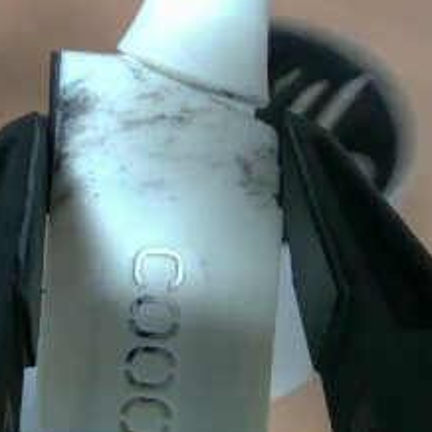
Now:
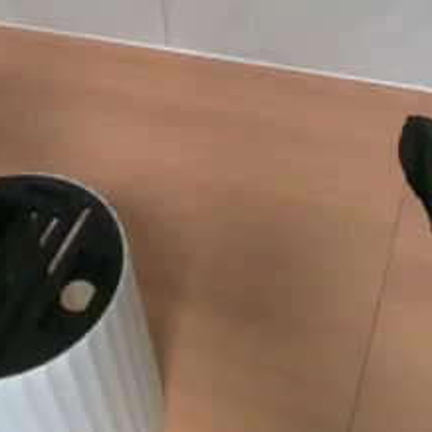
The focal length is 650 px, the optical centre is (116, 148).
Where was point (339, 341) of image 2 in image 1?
out of view
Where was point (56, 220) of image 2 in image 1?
[325, 82]
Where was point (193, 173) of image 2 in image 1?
[416, 63]
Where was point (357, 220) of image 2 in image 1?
out of view
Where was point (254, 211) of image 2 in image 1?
out of view
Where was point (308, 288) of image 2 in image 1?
out of view
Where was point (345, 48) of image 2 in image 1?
out of view
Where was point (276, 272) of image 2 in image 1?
out of view
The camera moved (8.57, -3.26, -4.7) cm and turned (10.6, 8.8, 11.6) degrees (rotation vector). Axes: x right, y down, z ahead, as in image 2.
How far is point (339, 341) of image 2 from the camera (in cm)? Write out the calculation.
In image 1: out of view, so can't triangulate
Depth by eye ~ 49.1 cm
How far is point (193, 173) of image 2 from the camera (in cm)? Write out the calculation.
In image 1: (416, 63)
Lens distortion: small
Without the rotation = (416, 63) rotated by (-10.6, -8.8, -11.6) degrees = (290, 140)
Parallax in x = 290 - 193 = 97 px
Pixels from centre = 290 - 116 = 174 px
Depth = (focal length * move right - pixels from centre * move ahead) / parallax = (650 * 8.57 - 174 * (-4.7)) / 97 = (5570.5 - (-817.8)) / 97 = 6388.3 / 97 = 65.9 cm
